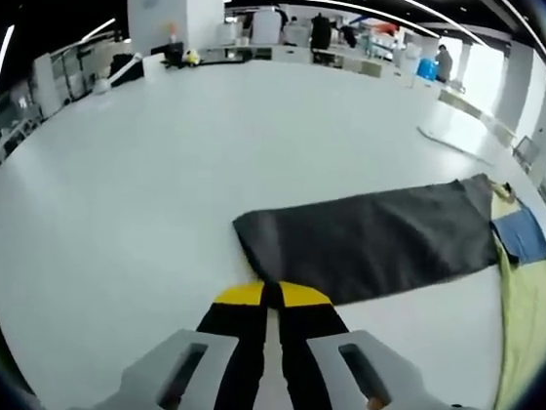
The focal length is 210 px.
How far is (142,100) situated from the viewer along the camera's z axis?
0.43 m

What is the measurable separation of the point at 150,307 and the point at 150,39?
294.2 centimetres

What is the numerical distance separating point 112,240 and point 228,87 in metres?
0.45

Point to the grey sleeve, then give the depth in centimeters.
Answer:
(368, 243), 15.5 centimeters

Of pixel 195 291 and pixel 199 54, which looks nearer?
pixel 195 291

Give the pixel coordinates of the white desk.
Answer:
(143,160)

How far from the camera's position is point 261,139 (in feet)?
0.89

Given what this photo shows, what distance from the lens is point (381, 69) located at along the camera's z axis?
5.313 feet

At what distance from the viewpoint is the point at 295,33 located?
161.5 cm

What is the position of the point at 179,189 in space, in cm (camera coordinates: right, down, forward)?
(-9.6, -1.5, 19.8)

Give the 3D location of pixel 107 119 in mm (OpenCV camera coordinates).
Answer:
(-412, -207, 360)

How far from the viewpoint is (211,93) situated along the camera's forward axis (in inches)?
16.54

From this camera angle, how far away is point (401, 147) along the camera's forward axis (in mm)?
281

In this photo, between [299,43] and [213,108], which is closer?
[213,108]

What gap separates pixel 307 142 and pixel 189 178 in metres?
0.16

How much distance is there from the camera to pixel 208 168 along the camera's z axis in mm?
223

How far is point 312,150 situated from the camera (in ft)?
0.84

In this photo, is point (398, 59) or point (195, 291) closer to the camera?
point (195, 291)

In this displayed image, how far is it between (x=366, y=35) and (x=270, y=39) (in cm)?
436.8
